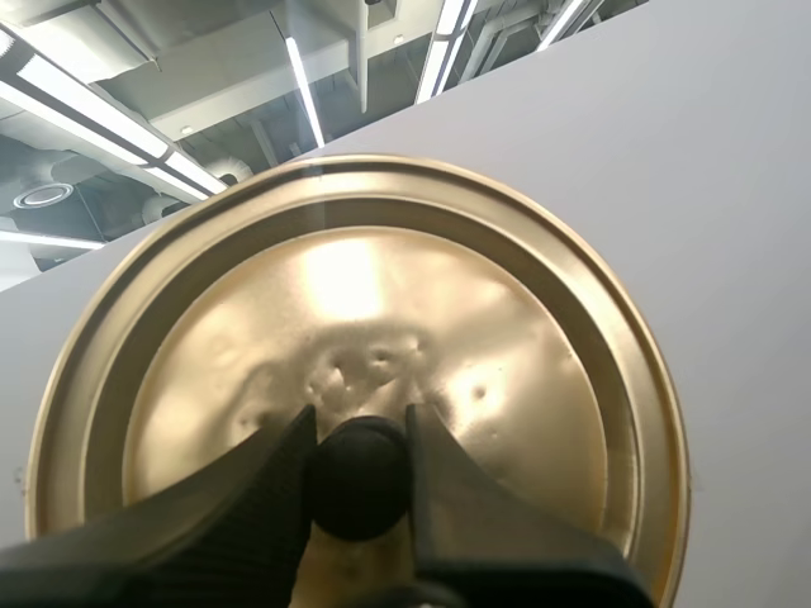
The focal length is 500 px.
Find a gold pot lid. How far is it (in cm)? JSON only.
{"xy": [350, 285], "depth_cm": 14.0}
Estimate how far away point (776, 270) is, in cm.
41.3
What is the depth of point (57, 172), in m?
1.91
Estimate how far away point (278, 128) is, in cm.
264.1
